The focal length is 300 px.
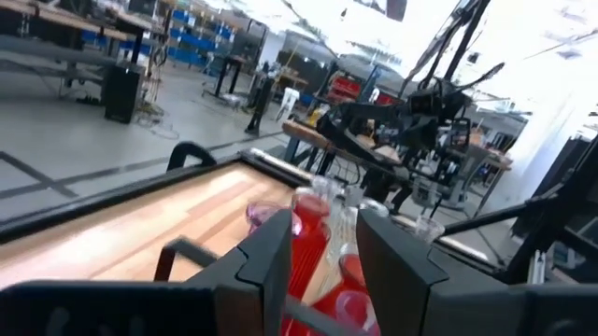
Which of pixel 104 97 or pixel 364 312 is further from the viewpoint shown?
pixel 104 97

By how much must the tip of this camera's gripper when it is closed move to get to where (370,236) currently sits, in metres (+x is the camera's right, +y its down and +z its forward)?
(0.010, 0.000, -0.020)

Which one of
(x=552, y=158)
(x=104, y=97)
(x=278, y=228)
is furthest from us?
(x=552, y=158)

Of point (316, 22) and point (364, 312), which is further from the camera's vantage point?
point (316, 22)

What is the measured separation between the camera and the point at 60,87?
3570 millimetres

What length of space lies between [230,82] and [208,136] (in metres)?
2.178

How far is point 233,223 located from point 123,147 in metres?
2.730

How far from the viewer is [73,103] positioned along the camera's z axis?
3316 mm

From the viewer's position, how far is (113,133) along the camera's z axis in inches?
117.07

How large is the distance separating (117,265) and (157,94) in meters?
5.214

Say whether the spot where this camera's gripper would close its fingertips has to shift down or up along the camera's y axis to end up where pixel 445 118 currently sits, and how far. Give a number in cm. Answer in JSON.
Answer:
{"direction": "up", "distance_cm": 12.7}

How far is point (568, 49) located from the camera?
13.784ft

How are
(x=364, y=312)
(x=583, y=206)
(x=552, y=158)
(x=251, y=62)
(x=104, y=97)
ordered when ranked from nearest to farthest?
1. (x=364, y=312)
2. (x=583, y=206)
3. (x=104, y=97)
4. (x=552, y=158)
5. (x=251, y=62)

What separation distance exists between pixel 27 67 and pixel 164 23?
177.6 cm

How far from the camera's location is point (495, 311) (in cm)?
4.3

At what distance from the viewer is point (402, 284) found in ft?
0.232

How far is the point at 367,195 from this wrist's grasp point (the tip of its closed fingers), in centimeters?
67.1

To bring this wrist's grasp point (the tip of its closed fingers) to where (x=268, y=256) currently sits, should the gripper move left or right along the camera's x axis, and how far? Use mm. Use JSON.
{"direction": "left", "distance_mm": 18}

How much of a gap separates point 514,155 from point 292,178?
499.2 centimetres

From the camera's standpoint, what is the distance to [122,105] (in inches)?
132.84

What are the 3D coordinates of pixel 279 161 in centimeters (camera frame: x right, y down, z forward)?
(-6.5, -2.7, 93.1)

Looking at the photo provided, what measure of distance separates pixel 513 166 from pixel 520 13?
219.7 centimetres

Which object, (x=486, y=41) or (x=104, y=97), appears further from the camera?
(x=486, y=41)

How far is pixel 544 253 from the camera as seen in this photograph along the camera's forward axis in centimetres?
67.6

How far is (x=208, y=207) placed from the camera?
1.775 ft

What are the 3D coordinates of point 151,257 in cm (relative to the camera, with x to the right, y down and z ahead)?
(-18.8, 10.9, 37.8)

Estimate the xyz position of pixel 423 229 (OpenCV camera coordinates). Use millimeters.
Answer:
(168, 80, 414)
